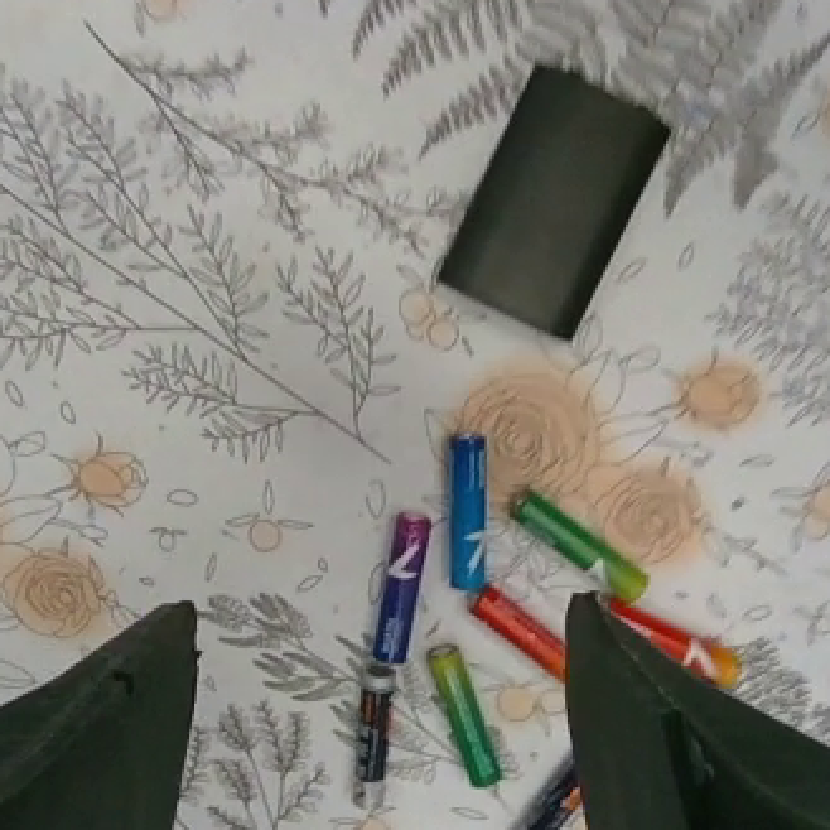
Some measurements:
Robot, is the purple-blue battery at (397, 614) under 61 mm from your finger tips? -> no
